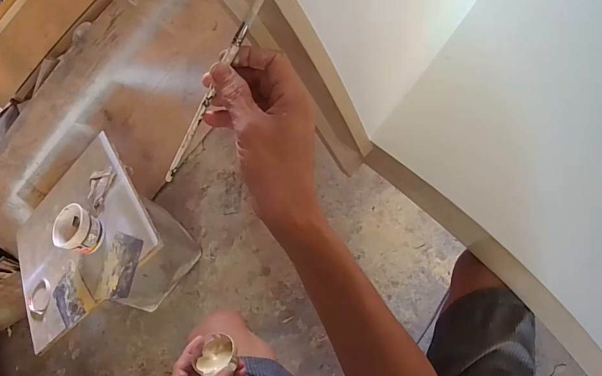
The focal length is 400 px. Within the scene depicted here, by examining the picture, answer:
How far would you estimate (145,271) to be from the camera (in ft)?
2.940

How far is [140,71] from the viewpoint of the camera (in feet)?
3.503

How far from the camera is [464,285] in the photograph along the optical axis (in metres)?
0.506

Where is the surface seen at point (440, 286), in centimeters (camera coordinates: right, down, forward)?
(29.7, 19.1, 76.1)

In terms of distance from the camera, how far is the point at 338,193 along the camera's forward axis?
3.127 feet

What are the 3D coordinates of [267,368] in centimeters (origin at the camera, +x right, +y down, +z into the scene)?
(-3.8, 27.5, 56.4)

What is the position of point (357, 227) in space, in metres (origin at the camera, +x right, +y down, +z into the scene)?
(0.129, 0.086, 0.890)

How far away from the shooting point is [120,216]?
738mm

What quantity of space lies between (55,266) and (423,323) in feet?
2.668

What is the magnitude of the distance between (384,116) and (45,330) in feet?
2.578

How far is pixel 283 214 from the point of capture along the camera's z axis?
10.91 inches

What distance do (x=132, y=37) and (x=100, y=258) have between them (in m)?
0.687

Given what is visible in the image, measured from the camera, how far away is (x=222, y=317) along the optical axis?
62.7cm

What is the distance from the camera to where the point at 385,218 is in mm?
874

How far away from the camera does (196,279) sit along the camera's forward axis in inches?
39.33
